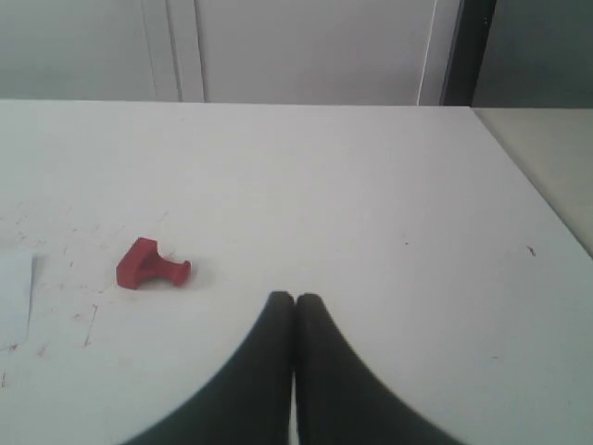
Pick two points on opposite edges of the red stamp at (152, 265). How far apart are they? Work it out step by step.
Physical span ≈ 3.5 cm
Opposite edges: (151, 239), (154, 280)
Span in pixels = √((154 − 151)² + (280 − 239)²) = 41 px
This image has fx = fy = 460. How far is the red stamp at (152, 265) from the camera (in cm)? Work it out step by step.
Distance = focal length × physical span / span in pixels = 460 × 3.5 / 41 = 39.3 cm
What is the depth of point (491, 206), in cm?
47.9
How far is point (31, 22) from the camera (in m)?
0.89
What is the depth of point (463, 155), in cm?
57.0
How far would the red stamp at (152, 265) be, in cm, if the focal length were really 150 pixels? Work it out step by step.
Distance = focal length × physical span / span in pixels = 150 × 3.5 / 41 = 12.8 cm
